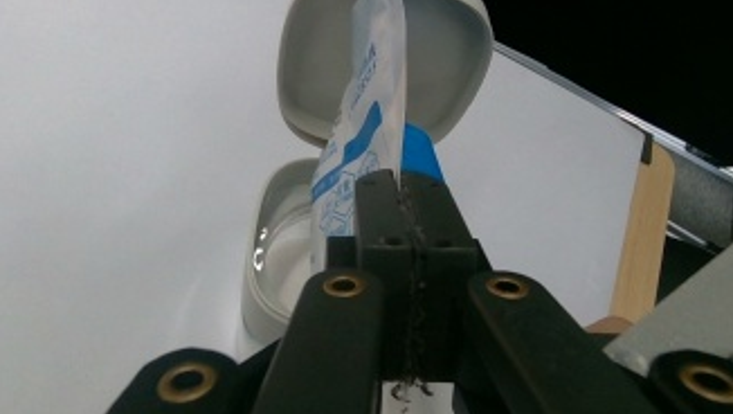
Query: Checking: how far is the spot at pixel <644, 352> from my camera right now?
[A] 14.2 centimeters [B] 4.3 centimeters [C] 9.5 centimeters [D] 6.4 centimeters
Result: C
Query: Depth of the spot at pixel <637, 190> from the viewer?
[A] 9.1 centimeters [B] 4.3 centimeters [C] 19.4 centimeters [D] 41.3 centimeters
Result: D
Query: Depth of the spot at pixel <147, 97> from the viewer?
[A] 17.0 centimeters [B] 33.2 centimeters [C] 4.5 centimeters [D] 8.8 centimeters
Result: B
